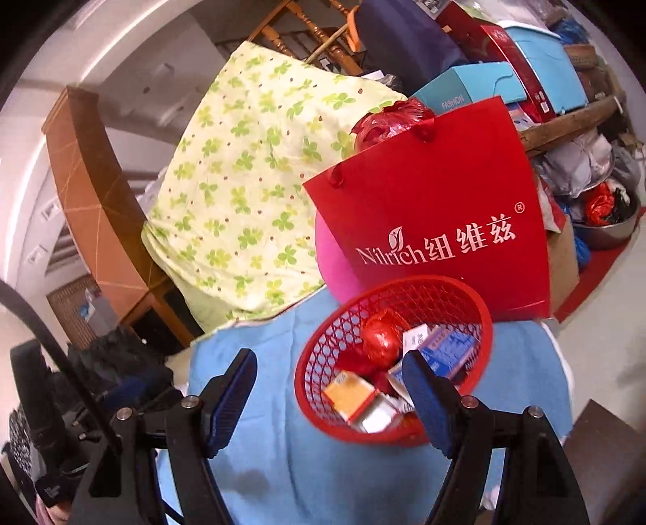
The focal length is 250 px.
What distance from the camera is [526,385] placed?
23.2 cm

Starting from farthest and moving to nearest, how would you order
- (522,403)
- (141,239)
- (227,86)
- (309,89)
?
1. (141,239)
2. (227,86)
3. (309,89)
4. (522,403)

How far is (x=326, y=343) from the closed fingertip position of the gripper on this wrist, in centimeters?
23.2

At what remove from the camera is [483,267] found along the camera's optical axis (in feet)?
0.939

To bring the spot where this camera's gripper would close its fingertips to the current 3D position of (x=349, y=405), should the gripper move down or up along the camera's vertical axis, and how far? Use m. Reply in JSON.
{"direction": "down", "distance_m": 0.094}

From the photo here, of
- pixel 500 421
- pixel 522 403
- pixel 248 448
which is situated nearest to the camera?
pixel 500 421

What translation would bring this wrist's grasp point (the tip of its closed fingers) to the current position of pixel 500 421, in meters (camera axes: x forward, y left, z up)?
(-0.064, -0.064, -0.015)

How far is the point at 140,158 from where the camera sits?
248.4 cm

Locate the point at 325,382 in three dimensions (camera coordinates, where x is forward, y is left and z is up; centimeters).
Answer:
(32.2, 0.3, -13.4)

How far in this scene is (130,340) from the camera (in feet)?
3.367

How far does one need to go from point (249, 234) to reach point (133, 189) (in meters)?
3.710

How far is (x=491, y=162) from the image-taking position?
0.204m

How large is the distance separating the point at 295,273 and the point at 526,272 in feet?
3.079

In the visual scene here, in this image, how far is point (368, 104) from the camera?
21.87 inches

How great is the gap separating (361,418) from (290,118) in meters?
0.913

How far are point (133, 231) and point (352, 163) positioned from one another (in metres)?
1.448

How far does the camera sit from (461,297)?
0.273 m

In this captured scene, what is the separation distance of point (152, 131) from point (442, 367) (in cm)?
385.3

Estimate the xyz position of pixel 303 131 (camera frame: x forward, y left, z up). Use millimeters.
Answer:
(729, 83, 521)

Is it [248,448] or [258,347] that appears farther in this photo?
[258,347]

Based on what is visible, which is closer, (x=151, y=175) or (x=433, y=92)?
(x=433, y=92)

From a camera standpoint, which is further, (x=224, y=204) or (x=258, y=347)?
(x=224, y=204)

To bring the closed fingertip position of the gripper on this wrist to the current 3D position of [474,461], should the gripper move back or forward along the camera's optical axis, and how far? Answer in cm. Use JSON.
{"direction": "back", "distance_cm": 7.9}

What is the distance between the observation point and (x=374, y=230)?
1.141 feet

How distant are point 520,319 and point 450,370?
0.698ft

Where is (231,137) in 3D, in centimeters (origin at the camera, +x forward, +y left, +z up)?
(104.1, 49.0, 75.4)

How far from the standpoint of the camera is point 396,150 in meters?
0.243
